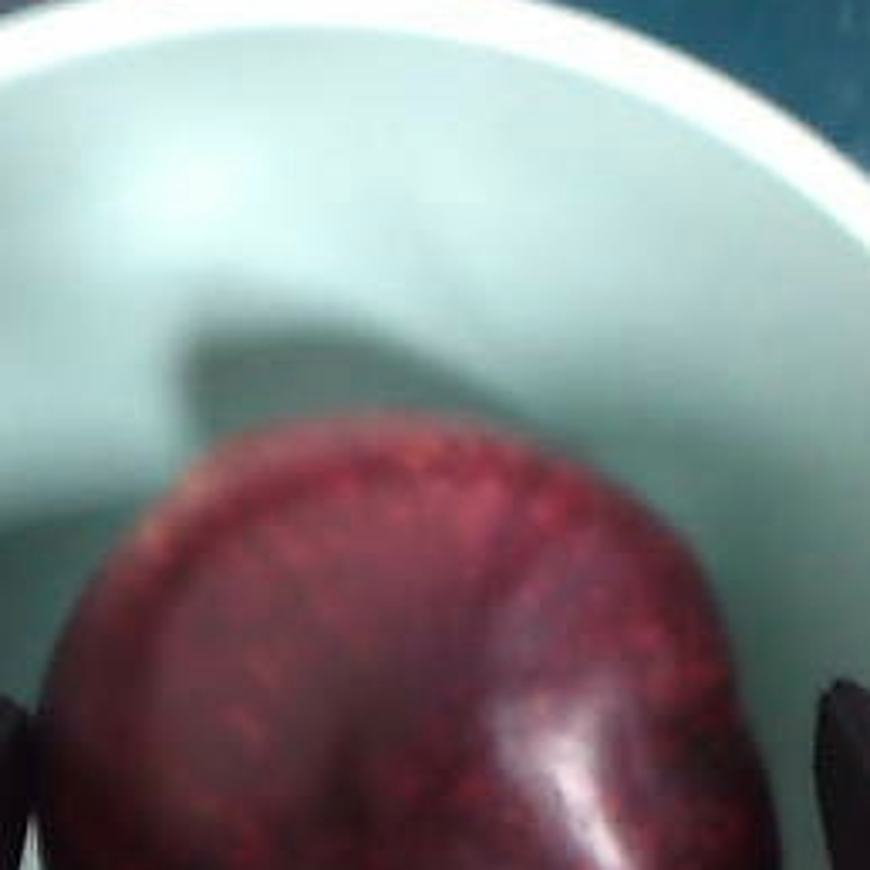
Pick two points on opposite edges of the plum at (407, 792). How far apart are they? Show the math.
Real span ≈ 5.0 cm
Edge pixels: (38, 792), (767, 792)
Span in the image = 767 - 38 = 729 px
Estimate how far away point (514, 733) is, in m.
0.10
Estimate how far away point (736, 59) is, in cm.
18.9
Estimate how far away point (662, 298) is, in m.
0.15
